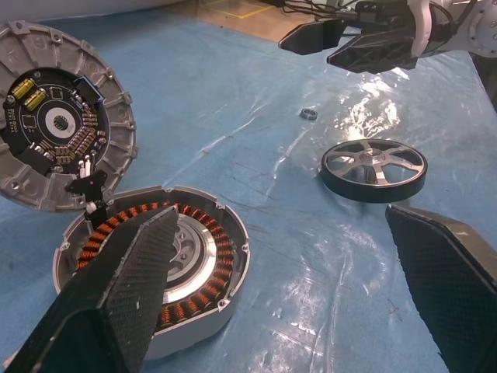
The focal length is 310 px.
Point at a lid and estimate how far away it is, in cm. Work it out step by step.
Position in the image: (66, 114)
Endpoints: (68, 35), (68, 210)
Span in the image = 210 - 35 = 175 px
True span ≈ 9.0 cm
Depth = focal length · true span / span in the image = 310 · 9.0 / 175 = 15.9 cm
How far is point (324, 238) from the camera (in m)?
0.220
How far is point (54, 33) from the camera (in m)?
0.149
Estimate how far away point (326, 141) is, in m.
0.325
